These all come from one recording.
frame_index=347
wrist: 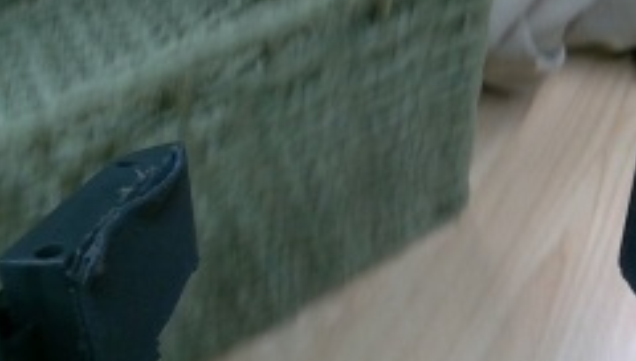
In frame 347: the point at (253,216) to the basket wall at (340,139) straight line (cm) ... 3.2
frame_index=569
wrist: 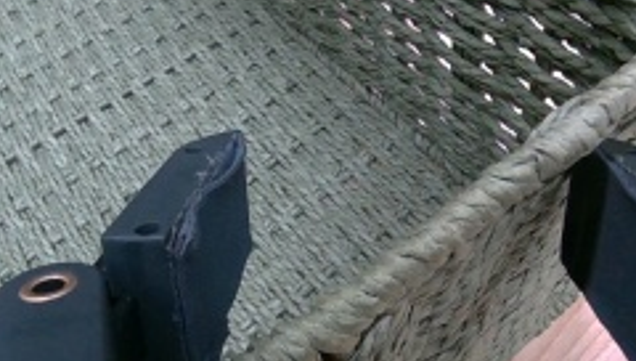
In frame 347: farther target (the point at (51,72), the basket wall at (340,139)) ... point at (51,72)
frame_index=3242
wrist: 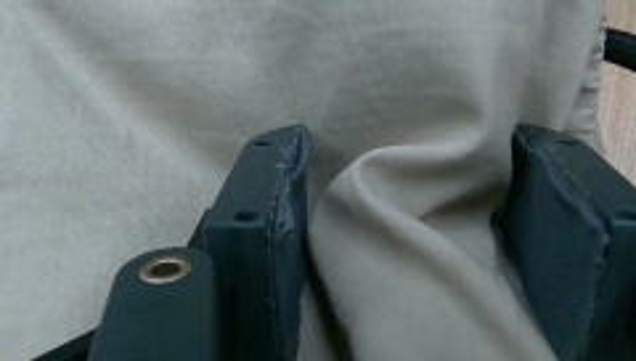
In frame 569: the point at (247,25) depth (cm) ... 27.3
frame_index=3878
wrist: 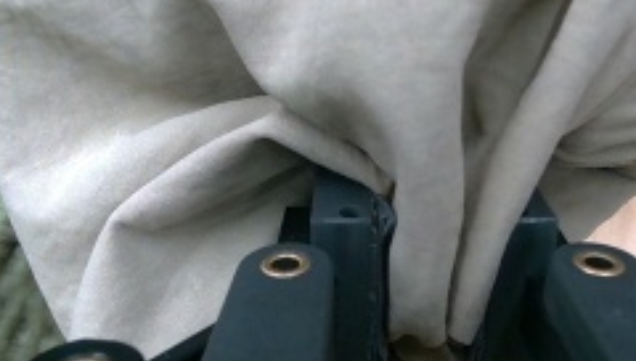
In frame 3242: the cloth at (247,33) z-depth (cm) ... 12.3
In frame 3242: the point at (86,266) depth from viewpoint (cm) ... 11.5
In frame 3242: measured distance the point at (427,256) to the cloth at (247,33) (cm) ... 6.0
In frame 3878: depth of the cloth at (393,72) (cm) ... 7.6
